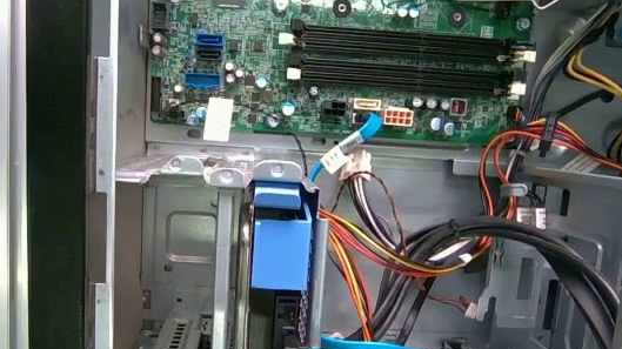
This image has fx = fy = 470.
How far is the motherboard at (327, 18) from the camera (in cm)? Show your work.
True span ≈ 24.4 cm
Edge pixels: (152, 10), (529, 28)
Span in the image = √((529 − 152)² + (28 − 10)²) = 377 px
Depth = focal length × true span ÷ span in the image = 470 × 24.4 ÷ 377 = 30.4 cm
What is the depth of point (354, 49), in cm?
29.8
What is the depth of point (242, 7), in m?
0.297
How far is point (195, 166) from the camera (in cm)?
16.7
